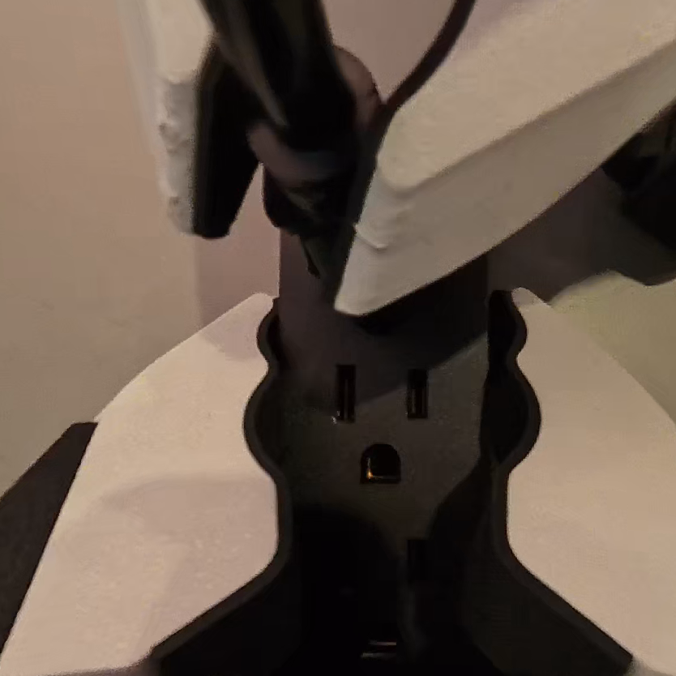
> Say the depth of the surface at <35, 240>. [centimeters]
Approx. 15.8 centimeters.
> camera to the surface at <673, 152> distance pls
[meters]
Approx. 0.122 meters.
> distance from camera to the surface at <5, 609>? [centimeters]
Approx. 7.0 centimeters.
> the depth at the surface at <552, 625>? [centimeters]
Approx. 6.5 centimeters.
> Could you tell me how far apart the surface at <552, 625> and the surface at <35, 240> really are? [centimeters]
Approx. 13.9 centimeters.
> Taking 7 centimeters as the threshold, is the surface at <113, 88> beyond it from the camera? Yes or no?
Yes.
